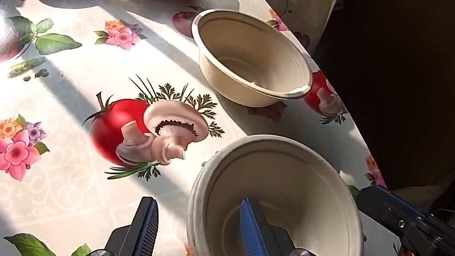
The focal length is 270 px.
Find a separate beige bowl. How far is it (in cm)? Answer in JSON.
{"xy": [248, 60], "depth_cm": 30.4}
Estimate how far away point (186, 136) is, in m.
0.232
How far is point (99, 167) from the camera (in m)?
0.192
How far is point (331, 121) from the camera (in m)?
0.306
